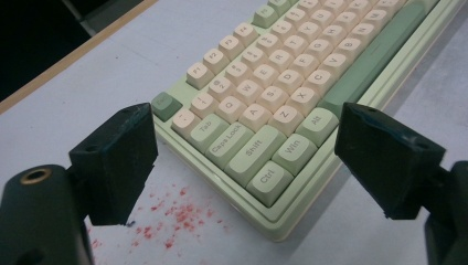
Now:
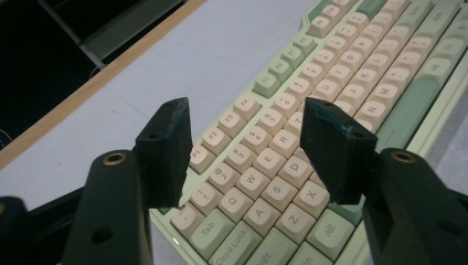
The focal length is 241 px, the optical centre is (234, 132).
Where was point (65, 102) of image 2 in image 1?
[69, 55]
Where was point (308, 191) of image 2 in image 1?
[299, 93]
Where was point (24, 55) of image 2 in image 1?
[24, 28]
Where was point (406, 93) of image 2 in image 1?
[395, 16]
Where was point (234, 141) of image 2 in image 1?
[233, 62]
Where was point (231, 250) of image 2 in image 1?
[226, 140]
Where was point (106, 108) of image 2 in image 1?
[110, 55]
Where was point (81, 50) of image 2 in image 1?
[82, 26]
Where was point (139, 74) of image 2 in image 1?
[142, 26]
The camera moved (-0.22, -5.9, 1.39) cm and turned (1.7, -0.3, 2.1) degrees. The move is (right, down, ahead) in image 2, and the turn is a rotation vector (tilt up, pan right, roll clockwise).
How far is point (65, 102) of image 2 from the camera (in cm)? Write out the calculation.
Same point in image 1: (69, 55)
Lens distortion: small
Without the rotation = (69, 55) rotated by (-1.7, 0.3, -2.1) degrees = (70, 69)
Parallax in y = 69 − 102 = -33 px
Pixels from centre = 69 − 132 = -63 px
Depth = (focal length × move down − pixels from centre × move ahead) / parallax = (241 × (-5.9) − (-63) × 1.39) / (-33) = (-1421.9 − (-87.57)) / (-33) = -1334.33 / (-33) = 40.4 cm
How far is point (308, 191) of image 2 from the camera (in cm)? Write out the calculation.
Same point in image 1: (299, 93)
Lens distortion: small
Without the rotation = (299, 93) rotated by (-1.7, 0.3, -2.1) degrees = (299, 98)
Parallax in y = 98 − 191 = -93 px
Pixels from centre = 98 − 132 = -34 px
Depth = (focal length × move down − pixels from centre × move ahead) / parallax = (241 × (-5.9) − (-34) × 1.39) / (-93) = (-1421.9 − (-47.26)) / (-93) = -1374.64 / (-93) = 14.8 cm
